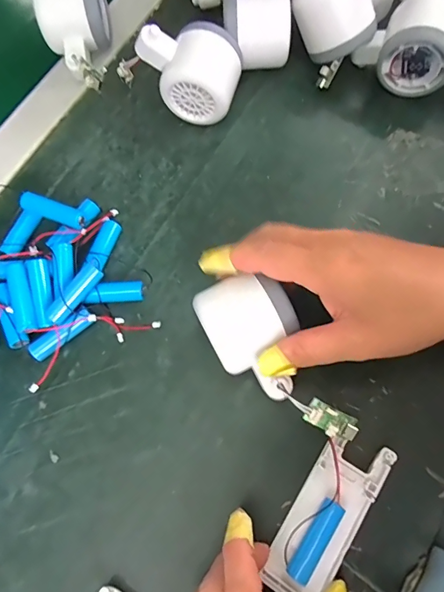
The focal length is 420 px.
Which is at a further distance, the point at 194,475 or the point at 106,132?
the point at 106,132

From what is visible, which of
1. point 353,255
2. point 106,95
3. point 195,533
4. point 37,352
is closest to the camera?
point 353,255

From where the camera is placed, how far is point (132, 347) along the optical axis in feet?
1.02

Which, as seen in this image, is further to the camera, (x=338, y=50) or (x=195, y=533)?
(x=338, y=50)

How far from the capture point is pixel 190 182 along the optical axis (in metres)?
0.35

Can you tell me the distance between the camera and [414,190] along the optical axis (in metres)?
0.34

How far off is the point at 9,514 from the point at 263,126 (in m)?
0.35

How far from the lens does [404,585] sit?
25.1 cm

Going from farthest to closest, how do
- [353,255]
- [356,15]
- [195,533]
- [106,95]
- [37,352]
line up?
[106,95] > [356,15] > [37,352] > [195,533] > [353,255]

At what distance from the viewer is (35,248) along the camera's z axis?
1.073ft

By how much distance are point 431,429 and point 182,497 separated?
0.564 ft

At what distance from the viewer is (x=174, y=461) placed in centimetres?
28.3

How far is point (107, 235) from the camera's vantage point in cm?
32.9

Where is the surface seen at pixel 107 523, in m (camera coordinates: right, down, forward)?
(-0.074, 0.147, 0.272)

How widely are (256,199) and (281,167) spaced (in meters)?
0.04

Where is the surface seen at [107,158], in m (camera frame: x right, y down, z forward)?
(-0.100, -0.120, 0.364)

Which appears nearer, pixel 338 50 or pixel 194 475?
pixel 194 475

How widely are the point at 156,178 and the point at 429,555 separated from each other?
1.084ft

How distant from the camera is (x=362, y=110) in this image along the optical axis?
0.37m

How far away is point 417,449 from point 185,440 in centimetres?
15.5

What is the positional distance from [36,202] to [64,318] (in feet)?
0.32

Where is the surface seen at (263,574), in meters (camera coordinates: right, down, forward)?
(0.025, 0.167, 0.251)

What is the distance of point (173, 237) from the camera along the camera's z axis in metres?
0.34
